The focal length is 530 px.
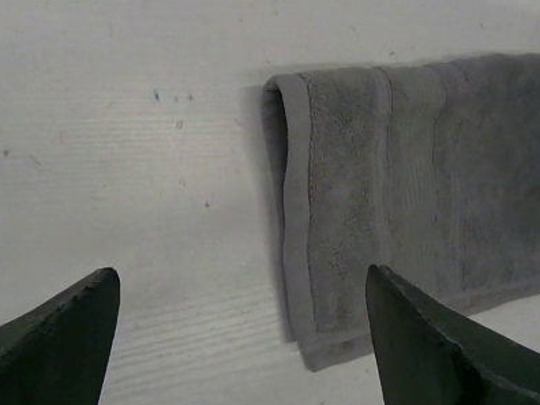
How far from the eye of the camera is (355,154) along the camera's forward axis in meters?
0.317

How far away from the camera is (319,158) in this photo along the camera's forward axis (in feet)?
0.993

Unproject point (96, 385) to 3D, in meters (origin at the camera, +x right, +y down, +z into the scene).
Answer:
(-0.041, 0.043, 0.127)

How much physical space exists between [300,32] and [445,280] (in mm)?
188

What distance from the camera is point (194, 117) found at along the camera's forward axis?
28.5cm

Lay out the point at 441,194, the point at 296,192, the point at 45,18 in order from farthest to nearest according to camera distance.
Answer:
the point at 441,194 > the point at 296,192 > the point at 45,18

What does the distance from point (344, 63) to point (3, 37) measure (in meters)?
0.189

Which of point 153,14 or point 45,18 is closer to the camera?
point 45,18

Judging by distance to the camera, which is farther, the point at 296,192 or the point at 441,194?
the point at 441,194

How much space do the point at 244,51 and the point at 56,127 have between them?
0.110 meters

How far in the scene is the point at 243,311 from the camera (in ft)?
0.976

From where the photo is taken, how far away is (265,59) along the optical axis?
0.303 m

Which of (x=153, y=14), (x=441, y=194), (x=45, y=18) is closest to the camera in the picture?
(x=45, y=18)

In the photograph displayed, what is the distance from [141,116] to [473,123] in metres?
0.230

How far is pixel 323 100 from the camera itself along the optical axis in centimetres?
29.5

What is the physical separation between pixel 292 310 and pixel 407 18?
0.204 metres

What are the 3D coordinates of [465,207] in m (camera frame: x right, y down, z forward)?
(0.136, 0.004, 0.367)

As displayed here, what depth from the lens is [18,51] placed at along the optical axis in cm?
24.8

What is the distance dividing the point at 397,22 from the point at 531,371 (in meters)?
0.306

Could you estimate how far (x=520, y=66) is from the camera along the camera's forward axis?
0.385m

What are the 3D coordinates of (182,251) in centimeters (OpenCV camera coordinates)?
(-4.6, 2.6, 28.2)

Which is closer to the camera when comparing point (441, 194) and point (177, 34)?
point (177, 34)

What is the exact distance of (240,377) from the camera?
297 mm
